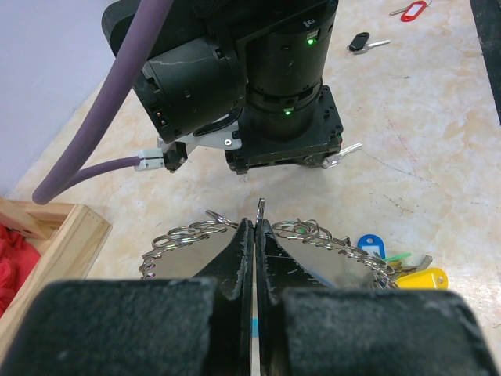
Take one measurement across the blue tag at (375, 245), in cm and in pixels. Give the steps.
Real span ≈ 2.3 cm
Endpoints: (360, 238), (384, 250)
Span in pixels = √((384 − 360)² + (250 − 238)²) = 27 px
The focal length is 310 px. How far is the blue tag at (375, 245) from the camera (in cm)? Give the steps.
Distance = focal length × real span ÷ span in pixels = 310 × 2.3 ÷ 27 = 26.4 cm
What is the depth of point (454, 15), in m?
0.436
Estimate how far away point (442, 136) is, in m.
0.322
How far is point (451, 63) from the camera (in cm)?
38.1
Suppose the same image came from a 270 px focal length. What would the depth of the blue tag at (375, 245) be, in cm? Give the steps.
Distance = focal length × real span ÷ span in pixels = 270 × 2.3 ÷ 27 = 23.0 cm
